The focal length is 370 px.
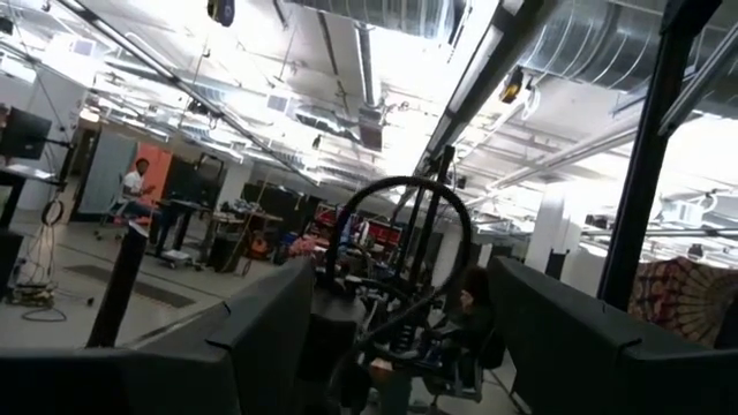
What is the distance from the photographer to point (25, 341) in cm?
251.3

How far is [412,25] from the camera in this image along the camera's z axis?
7.707ft

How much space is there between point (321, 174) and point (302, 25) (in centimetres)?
243.3

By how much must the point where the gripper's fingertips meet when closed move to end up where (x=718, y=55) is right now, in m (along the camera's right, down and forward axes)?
(0.481, -0.238, 0.413)

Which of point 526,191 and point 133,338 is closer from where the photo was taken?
point 133,338

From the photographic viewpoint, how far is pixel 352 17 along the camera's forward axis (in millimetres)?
2414

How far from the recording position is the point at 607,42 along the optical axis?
6.863 feet

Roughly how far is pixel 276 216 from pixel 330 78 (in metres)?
2.260

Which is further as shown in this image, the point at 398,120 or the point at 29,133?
the point at 398,120

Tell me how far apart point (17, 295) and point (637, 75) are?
480.6 cm

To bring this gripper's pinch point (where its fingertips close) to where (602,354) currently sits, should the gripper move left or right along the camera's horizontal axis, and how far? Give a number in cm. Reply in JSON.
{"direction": "right", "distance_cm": 2.9}

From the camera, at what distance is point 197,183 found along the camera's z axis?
545.8 centimetres

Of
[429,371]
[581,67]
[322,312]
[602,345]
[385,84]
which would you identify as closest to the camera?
[602,345]

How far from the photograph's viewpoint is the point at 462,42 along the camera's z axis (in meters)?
2.391

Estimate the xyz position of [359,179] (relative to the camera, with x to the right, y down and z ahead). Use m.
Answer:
(-0.187, -0.479, 5.723)

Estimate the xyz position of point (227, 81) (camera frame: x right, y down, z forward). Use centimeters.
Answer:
(-198.0, -178.3, 512.1)

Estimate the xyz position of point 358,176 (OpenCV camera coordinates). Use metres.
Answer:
(-0.204, -0.513, 5.709)

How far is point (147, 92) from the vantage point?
5175 millimetres

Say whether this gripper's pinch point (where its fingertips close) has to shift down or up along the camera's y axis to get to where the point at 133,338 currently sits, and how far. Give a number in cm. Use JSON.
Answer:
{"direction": "down", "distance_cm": 101.1}

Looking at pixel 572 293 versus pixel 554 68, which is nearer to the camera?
pixel 572 293

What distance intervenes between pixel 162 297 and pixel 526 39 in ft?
13.744

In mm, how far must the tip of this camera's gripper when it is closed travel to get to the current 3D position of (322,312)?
131

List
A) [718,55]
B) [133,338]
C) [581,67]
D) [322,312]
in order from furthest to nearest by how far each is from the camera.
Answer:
1. [133,338]
2. [581,67]
3. [718,55]
4. [322,312]

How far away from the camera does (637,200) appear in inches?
23.64

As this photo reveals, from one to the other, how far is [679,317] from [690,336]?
13.5 centimetres

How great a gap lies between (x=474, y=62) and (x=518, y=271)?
7.062 feet

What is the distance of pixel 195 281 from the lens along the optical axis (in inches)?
195.37
